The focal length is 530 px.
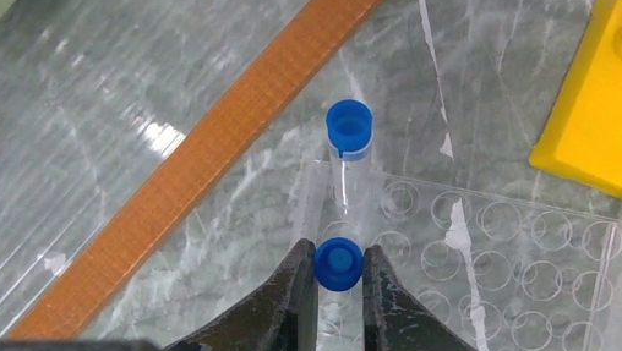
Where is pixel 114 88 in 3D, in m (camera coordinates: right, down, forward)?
(-0.086, -0.038, 0.245)

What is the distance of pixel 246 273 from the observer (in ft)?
0.770

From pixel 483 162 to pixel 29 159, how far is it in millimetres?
201

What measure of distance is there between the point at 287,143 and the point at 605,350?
6.43 inches

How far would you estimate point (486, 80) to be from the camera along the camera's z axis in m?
0.223

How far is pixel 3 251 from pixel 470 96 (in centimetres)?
21.9

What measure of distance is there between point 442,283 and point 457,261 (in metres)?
0.011

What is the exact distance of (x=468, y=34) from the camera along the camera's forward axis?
0.738 ft

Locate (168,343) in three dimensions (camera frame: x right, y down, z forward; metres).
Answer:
(-0.062, 0.074, 0.238)

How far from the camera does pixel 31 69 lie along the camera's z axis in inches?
9.88

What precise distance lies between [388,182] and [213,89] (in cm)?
8.7

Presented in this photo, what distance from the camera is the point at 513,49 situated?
222 millimetres

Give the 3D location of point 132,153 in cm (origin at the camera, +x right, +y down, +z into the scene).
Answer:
(-7.8, -1.0, 24.3)

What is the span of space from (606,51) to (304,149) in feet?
0.430

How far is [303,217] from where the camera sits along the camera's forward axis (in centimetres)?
23.2

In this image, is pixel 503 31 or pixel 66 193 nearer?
pixel 503 31

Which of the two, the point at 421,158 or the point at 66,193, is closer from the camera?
the point at 421,158

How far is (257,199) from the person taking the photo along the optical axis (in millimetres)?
235

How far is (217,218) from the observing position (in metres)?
0.238

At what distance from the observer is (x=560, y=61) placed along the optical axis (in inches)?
8.62

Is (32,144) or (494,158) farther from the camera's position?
(32,144)
